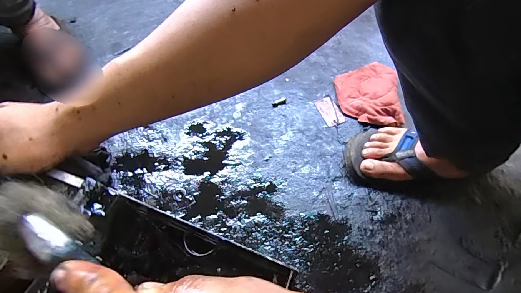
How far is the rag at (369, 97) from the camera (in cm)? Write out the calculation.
Edges: (335, 93), (397, 93)
Real size ≈ 13.3 cm
Apparent size = 397 - 335 = 62 px
Focal length ≈ 290 px
Depth = focal length × real size / apparent size = 290 × 13.3 / 62 = 62.2 cm
